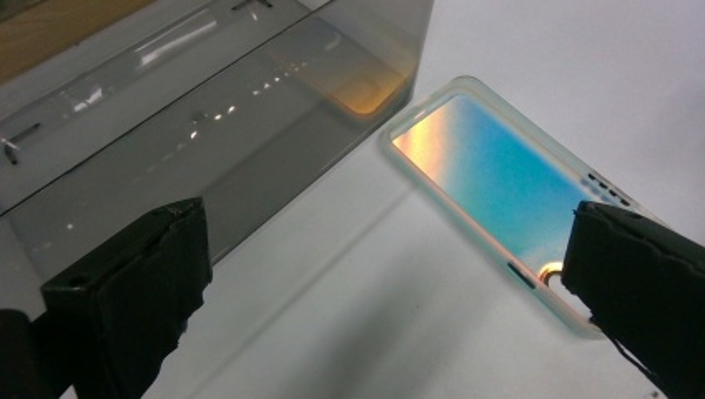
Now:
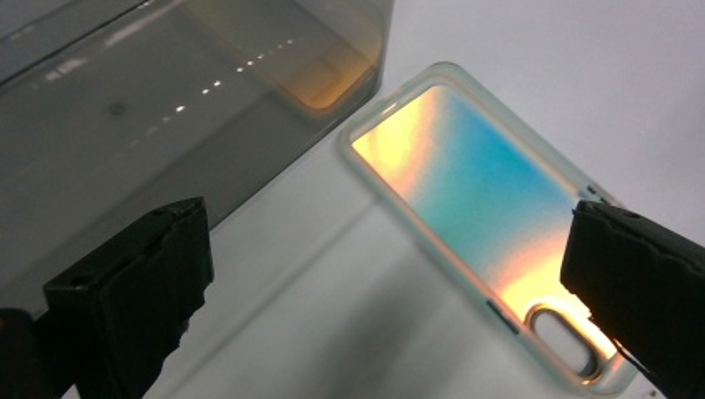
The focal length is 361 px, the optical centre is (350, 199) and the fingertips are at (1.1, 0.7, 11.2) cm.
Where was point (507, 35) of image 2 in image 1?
[517, 53]
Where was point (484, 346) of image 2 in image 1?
[506, 301]
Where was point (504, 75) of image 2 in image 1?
[515, 85]
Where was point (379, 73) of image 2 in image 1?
[412, 87]
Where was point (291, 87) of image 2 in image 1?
[340, 97]
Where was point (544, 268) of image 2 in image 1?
[554, 239]
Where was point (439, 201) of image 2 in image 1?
[465, 187]
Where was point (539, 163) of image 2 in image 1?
[547, 156]
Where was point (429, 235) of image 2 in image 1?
[459, 212]
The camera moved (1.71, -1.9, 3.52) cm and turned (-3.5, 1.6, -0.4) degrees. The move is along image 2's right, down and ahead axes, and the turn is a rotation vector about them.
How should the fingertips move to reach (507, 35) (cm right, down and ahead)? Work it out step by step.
Match in image 1: (517, 53)
Lens distortion: small
Corrected for the turn = (517, 53) rotated by (3.5, -1.6, 0.4) degrees = (510, 30)
Parallax in y = 30 - 35 = -5 px, too small to triangulate
Estimated depth ≈ 19.7 cm
Right of the camera = (x - centre x) × depth / focal length = (507 - 350) × 19.7 / 361 = 8.6 cm
Down from the camera = (y - centre y) × depth / focal length = (35 - 199) × 19.7 / 361 = -8.9 cm
Offset = (right, down, depth) - fingertips = (8.6, -8.9, 19.7) - (1.1, 0.7, 11.2) = (7.5, -9.6, 8.5) cm
Between the fingers? no
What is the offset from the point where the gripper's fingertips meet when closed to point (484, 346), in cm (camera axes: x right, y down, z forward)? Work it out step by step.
Match in image 1: (506, 301)
Lens distortion: small
Corrected for the turn = (506, 301) rotated by (3.5, -1.6, 0.4) degrees = (491, 278)
Parallax in y = 278 - 346 = -68 px
Pixels from centre = 278 - 199 = 79 px
Depth = (focal length × move down - pixels from centre × move ahead) / parallax = (361 × (-1.9) - 79 × 3.52) / (-68) = (-685.9 - 278.08) / (-68) = -963.98 / (-68) = 14.2 cm
Right of the camera = (x - centre x) × depth / focal length = (484 - 350) × 14.2 / 361 = 5.3 cm
Down from the camera = (y - centre y) × depth / focal length = (346 - 199) × 14.2 / 361 = 5.8 cm
Offset = (right, down, depth) - fingertips = (5.3, 5.8, 14.2) - (1.1, 0.7, 11.2) = (4.2, 5.1, 3.0) cm
Between the fingers? no
